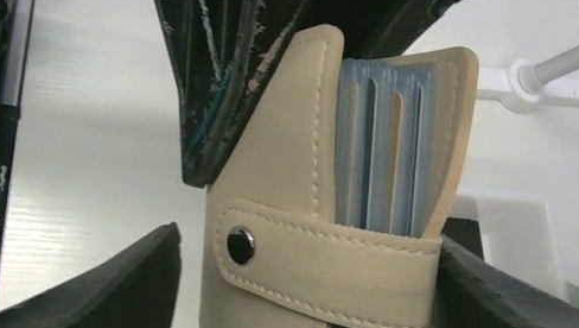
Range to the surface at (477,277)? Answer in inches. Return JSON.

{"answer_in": 3.9}

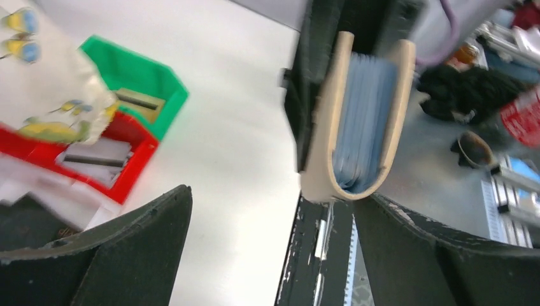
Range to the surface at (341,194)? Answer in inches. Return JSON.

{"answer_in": 4.3}

